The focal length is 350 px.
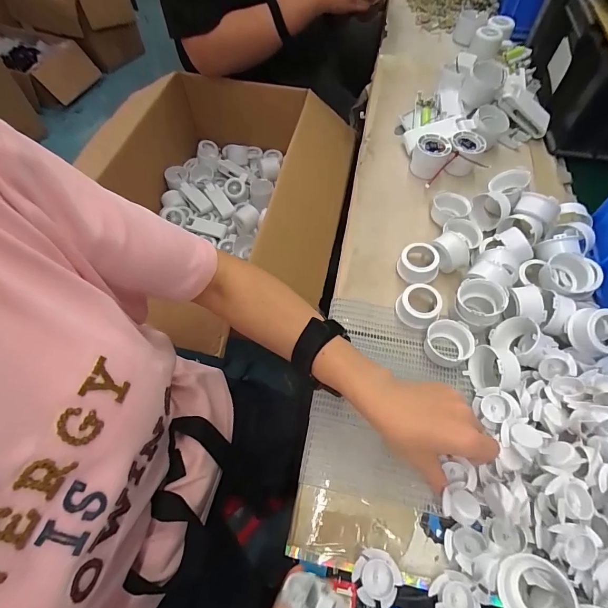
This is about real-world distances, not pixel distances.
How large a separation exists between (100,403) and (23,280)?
0.082m

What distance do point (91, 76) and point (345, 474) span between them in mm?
2493

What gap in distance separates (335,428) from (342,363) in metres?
0.099

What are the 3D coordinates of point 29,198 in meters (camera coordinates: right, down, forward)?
(-0.159, -0.061, 0.205)

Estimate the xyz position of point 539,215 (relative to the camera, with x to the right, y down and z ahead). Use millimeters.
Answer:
(321, -120, 481)

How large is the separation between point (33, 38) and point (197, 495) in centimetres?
260.0

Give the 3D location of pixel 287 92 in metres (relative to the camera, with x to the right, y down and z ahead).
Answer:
(-0.040, -0.508, 0.850)

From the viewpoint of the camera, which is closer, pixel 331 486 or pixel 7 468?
pixel 7 468

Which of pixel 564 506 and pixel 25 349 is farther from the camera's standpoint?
pixel 564 506

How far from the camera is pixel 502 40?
0.720 meters

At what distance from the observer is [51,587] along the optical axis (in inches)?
7.69

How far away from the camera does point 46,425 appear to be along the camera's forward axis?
192 mm

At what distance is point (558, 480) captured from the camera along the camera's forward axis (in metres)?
0.310

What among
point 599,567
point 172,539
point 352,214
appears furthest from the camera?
point 352,214

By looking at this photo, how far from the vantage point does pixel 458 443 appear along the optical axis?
297mm

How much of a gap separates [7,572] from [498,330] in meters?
0.470

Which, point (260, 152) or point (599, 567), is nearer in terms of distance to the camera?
point (599, 567)

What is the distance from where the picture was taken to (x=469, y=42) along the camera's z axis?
2.523ft

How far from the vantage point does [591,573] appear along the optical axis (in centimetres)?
28.7

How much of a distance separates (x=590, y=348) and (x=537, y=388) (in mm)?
80

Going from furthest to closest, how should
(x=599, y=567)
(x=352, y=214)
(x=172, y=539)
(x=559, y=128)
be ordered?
1. (x=559, y=128)
2. (x=352, y=214)
3. (x=172, y=539)
4. (x=599, y=567)

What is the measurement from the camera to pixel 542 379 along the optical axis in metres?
0.384

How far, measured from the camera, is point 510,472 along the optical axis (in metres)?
0.340
